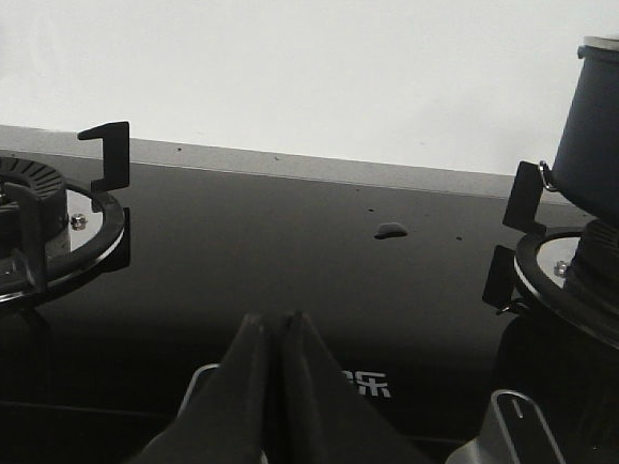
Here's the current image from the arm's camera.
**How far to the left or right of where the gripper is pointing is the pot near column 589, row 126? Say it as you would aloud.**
Seventeen centimetres to the right.

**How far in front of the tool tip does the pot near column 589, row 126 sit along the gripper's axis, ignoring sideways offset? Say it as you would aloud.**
Nineteen centimetres.

